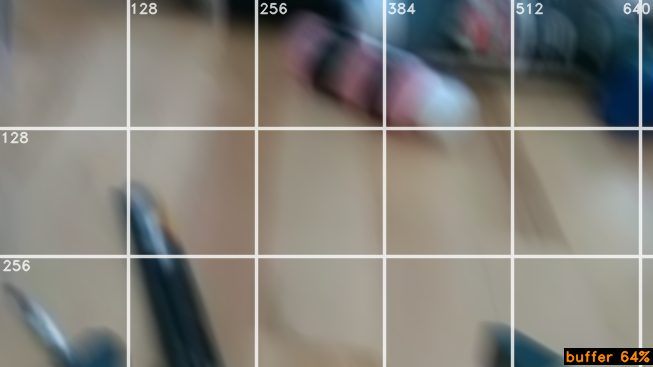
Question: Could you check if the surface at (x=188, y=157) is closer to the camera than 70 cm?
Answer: yes

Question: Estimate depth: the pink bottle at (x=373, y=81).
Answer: roughly 37.0 cm

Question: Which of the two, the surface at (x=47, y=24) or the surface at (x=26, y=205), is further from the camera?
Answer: the surface at (x=47, y=24)

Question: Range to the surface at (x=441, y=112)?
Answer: roughly 36.1 cm

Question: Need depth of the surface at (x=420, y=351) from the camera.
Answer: roughly 24.1 cm

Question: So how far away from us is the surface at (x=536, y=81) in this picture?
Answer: roughly 46.3 cm

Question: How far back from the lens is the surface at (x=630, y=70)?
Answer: roughly 41.9 cm

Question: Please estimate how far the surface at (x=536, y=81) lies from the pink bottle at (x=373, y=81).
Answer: roughly 14.1 cm

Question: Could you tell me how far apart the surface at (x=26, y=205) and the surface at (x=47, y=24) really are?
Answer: roughly 19.3 cm

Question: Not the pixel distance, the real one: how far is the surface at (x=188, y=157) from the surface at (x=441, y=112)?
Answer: roughly 13.0 cm

